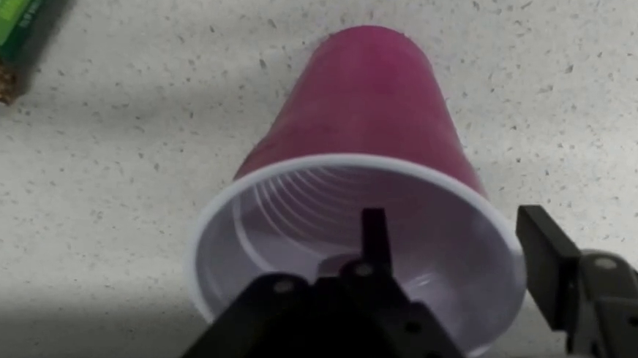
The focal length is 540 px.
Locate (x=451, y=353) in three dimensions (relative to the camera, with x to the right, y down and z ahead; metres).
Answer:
(0.022, 0.029, 0.088)

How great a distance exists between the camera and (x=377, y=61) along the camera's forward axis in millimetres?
178

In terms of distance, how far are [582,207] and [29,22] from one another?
25.8 cm

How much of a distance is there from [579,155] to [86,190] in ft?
0.814

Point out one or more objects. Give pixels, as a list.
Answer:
- magenta cup (360, 127)

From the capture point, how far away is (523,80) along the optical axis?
22.7 cm

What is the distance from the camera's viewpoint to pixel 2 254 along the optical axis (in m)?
0.323

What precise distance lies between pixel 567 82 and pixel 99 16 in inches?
7.87

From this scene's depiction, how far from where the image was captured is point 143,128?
0.264 metres

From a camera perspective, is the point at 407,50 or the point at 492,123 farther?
the point at 492,123

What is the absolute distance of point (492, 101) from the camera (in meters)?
0.235

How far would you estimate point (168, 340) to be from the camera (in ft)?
1.164

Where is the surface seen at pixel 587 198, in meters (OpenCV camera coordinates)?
(0.135, 0.010, 0.260)

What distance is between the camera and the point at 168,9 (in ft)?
0.748

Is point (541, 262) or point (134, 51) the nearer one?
point (541, 262)

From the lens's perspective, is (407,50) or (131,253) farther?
(131,253)

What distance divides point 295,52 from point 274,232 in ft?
0.299

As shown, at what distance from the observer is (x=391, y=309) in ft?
0.336
